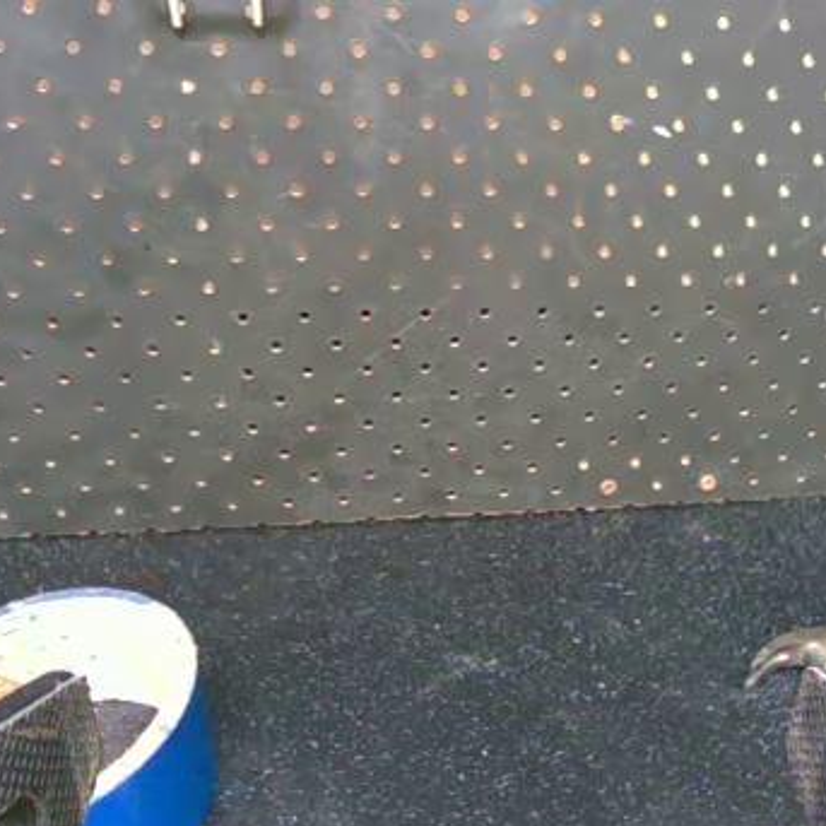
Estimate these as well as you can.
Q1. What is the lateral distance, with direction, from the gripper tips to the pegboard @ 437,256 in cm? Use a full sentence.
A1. I need to move sideways to line up with the pegboard @ 437,256, and the move is 0.9cm to the left.

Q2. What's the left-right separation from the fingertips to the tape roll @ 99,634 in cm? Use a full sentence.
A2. To line the gripper up with the tape roll @ 99,634, it needs to move 12.1cm to the left.

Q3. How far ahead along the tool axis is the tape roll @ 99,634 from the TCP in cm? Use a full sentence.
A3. In the gripper's forward direction, the gap from the tips to the tape roll @ 99,634 measures 13.0cm.

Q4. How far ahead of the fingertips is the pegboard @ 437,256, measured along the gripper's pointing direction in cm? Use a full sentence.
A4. The along-axis distance from the fingertips to the pegboard @ 437,256 works out to 25.4cm.

